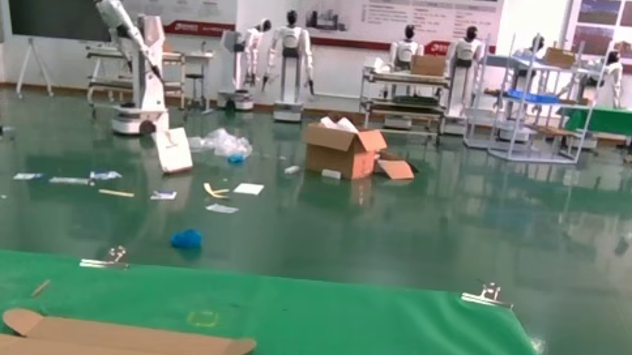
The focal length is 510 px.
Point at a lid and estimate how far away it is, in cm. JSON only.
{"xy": [30, 325], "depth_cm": 60.7}
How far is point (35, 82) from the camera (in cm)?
663.2
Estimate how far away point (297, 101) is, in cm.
653.5
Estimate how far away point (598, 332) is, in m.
2.32
